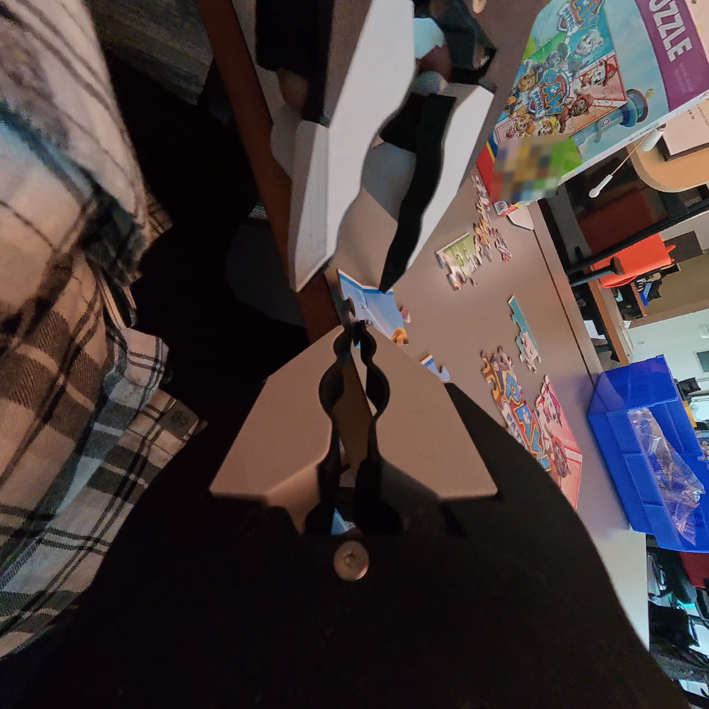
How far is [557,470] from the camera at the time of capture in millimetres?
316

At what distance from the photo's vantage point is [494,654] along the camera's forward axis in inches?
1.58

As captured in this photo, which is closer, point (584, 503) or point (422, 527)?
point (422, 527)

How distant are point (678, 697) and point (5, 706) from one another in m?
0.355

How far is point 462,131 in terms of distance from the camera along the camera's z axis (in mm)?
137

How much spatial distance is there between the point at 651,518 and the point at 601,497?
100 mm

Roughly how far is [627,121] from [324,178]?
0.425m

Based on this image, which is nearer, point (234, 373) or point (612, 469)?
point (234, 373)

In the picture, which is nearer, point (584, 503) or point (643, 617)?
point (584, 503)

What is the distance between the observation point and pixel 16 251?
0.075 m

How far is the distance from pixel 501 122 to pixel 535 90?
0.145 ft

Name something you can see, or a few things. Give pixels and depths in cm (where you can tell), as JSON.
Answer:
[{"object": "clear crinkled bag", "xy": [667, 464]}, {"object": "orange chair", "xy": [633, 261], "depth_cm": 147.2}, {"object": "blue plastic bin", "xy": [629, 433], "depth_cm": 41.6}]

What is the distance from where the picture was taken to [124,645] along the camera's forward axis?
41mm

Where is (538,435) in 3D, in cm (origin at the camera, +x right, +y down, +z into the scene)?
(19.0, 8.4, 30.6)

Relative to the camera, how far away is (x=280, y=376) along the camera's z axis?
0.097 metres

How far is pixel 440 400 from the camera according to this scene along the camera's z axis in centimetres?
8.8

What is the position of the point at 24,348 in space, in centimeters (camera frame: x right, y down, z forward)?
(-9.9, -0.2, 9.0)

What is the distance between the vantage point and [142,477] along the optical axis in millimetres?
177
